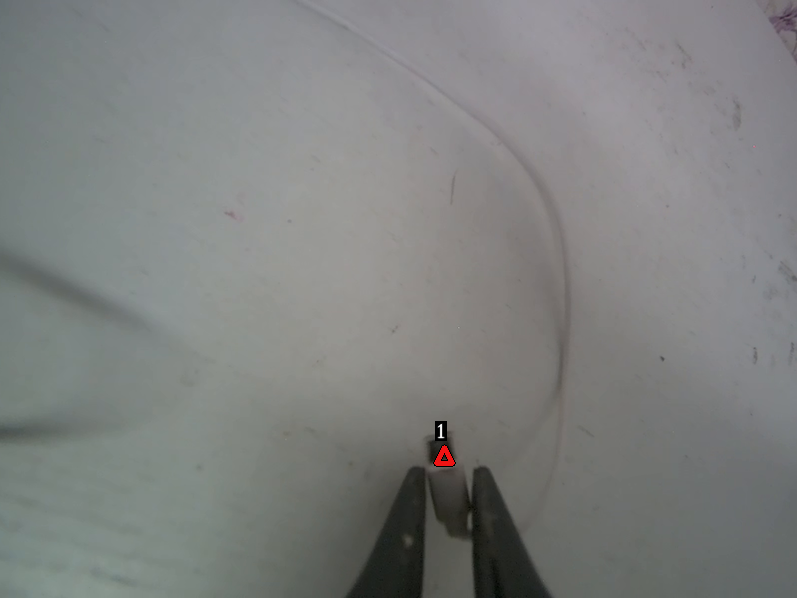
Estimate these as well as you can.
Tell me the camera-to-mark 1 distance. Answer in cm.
10.0
